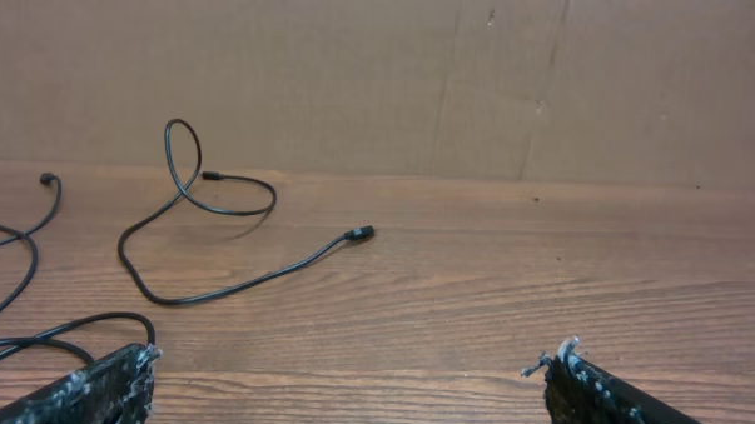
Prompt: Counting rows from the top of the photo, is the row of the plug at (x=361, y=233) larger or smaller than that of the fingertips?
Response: Smaller.

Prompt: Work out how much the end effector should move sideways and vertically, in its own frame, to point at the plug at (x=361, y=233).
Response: Right: 0.6 centimeters / down: 13.5 centimeters.

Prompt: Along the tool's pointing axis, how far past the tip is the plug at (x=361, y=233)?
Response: Approx. 33.3 centimeters.

